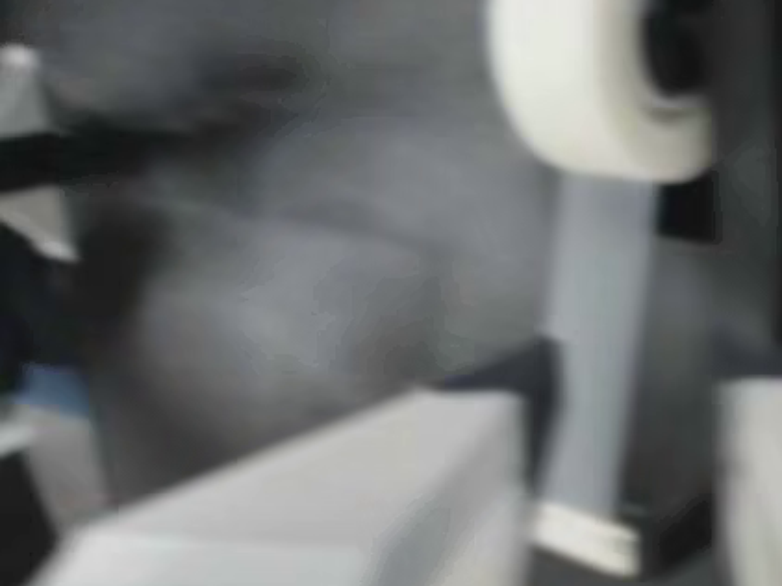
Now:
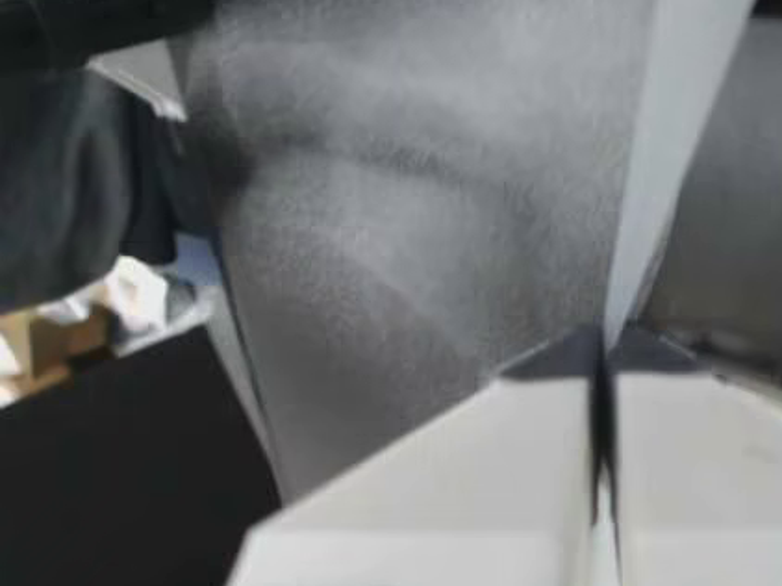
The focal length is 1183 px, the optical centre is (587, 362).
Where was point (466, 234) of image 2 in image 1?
[345, 375]
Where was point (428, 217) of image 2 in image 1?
[311, 359]
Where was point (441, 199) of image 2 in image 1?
[325, 343]
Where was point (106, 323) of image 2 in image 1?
out of view
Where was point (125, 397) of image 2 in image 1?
out of view
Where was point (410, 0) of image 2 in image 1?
[306, 174]
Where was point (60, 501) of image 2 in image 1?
out of view
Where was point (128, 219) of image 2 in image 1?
out of view
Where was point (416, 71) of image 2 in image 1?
[307, 233]
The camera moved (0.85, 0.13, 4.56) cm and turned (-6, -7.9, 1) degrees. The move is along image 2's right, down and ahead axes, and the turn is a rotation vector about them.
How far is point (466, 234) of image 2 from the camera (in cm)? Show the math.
Same point in image 1: (345, 375)
Lens distortion: small
With the camera's turn undone = (345, 375) rotated by (6, 7.9, -1) degrees = (510, 254)
Disparity in x = 510 − 466 = 44 px
Pixels from centre = 510 − 587 = -77 px
Depth = (focal length × move right − pixels from centre × move ahead) ÷ disparity = (1183 × 0.85 − (-77) × 4.56) ÷ 44 = (1005.55 − (-351.12)) ÷ 44 = 1356.67 ÷ 44 = 30.8 cm
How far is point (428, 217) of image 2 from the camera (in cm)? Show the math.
Same point in image 1: (311, 359)
Lens distortion: small
With the camera's turn undone = (311, 359) rotated by (6, 7.9, -1) degrees = (477, 239)
Disparity in x = 477 − 428 = 49 px
Pixels from centre = 477 − 587 = -110 px
Depth = (focal length × move right − pixels from centre × move ahead) ÷ disparity = (1183 × 0.85 − (-110) × 4.56) ÷ 49 = (1005.55 − (-501.6)) ÷ 49 = 1507.15 ÷ 49 = 30.8 cm
